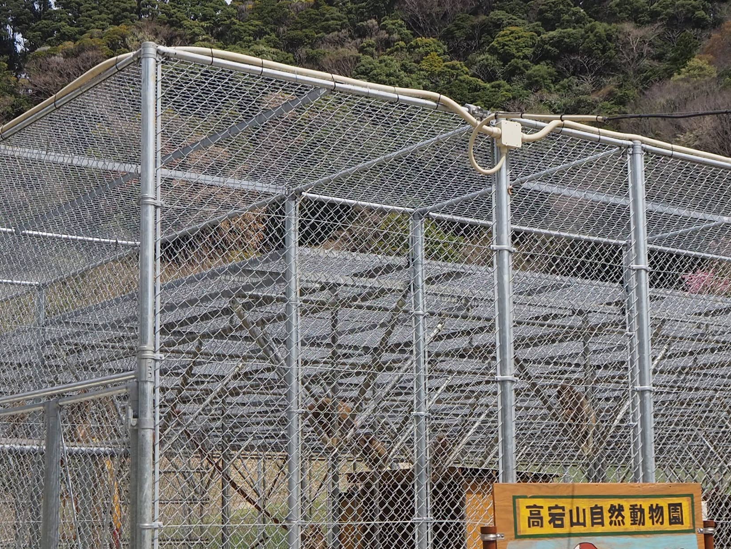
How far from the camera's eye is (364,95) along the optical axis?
653 cm

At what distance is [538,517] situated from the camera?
552 cm

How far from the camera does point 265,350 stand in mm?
10414

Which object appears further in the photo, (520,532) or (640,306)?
(640,306)

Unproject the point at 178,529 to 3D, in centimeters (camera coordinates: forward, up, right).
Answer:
(1038, -211, -155)

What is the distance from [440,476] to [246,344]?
85.7 inches

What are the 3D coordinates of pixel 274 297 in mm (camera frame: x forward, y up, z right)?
(9840, -181, -705)

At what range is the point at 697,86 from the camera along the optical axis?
122 feet

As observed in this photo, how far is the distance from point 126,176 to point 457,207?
2.92m

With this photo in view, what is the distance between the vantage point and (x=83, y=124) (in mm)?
6579

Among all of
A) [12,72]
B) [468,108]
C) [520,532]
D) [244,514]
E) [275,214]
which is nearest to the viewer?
[520,532]

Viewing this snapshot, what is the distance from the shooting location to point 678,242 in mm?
10219

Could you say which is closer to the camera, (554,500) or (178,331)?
(554,500)

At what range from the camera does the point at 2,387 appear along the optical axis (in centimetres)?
952

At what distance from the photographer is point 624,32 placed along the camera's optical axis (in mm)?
42004

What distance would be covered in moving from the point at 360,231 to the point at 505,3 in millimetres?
34606

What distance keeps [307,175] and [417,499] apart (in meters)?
2.23

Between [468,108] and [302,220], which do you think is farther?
[302,220]

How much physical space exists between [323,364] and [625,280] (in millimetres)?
3182

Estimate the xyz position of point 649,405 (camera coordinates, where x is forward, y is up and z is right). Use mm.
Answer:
(7647, -795, 1718)

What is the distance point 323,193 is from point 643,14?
3760 centimetres

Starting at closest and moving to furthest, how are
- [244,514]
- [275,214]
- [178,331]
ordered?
[275,214] < [178,331] < [244,514]

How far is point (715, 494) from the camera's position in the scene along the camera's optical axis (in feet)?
37.1
